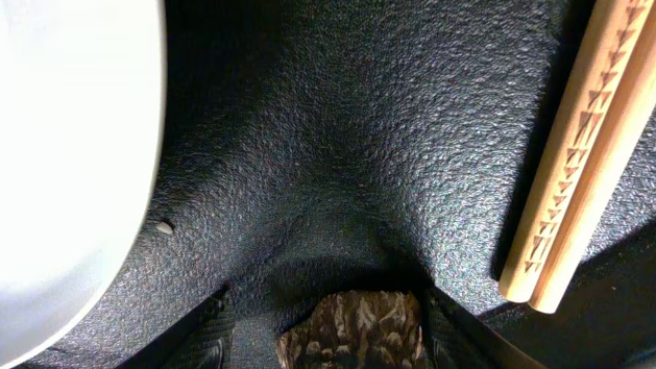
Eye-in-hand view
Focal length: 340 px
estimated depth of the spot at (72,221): 8 centimeters
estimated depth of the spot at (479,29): 6 centimeters
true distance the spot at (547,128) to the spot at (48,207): 11 centimeters
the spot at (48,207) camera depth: 8 centimeters
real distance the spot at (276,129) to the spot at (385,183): 3 centimeters
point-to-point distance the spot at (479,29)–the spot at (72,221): 10 centimeters
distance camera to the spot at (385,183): 8 centimeters
